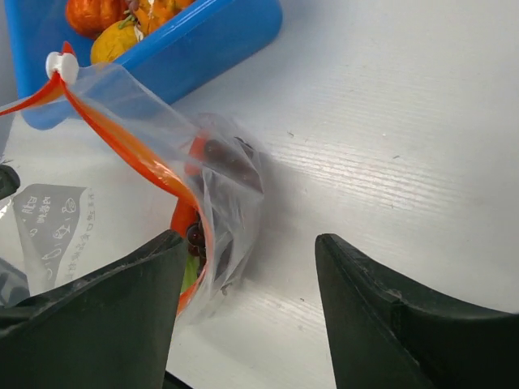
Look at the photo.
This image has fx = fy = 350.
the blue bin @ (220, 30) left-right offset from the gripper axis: 3.0 centimetres left
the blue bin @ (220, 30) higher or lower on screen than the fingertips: higher
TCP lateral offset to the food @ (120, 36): 16.1 centimetres left
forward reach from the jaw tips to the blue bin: 24.6 centimetres
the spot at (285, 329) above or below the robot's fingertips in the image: below
